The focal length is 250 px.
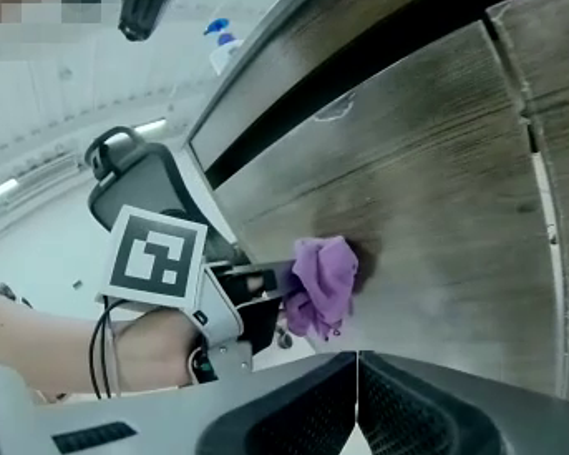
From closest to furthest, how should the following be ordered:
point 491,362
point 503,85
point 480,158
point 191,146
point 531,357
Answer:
point 503,85
point 480,158
point 531,357
point 491,362
point 191,146

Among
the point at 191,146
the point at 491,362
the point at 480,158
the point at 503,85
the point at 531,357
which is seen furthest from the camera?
the point at 191,146

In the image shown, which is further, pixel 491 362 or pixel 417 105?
pixel 491 362

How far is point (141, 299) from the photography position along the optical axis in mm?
164

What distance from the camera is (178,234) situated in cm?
19.1

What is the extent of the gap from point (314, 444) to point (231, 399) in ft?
0.120

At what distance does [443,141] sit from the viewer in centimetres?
14.5

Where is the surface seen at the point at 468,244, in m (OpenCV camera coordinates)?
(0.144, 0.014, 0.163)

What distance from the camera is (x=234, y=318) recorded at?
0.189 meters

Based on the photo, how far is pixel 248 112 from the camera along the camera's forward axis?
25.9 centimetres

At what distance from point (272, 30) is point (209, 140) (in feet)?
0.561

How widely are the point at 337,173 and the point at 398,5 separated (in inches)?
5.53

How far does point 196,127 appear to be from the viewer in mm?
338

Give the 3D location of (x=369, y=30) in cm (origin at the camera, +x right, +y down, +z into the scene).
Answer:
(5.0, -13.8, 14.2)

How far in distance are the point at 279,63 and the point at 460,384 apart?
0.254 meters

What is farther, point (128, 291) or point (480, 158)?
point (128, 291)

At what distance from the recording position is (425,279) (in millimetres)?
207

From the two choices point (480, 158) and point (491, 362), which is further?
point (491, 362)

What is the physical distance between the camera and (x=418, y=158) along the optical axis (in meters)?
0.163

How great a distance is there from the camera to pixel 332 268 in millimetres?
250

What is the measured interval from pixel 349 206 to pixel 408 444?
193 mm

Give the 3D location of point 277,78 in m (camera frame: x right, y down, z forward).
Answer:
(-0.011, -0.134, 0.214)

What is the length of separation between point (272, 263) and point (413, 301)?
149mm
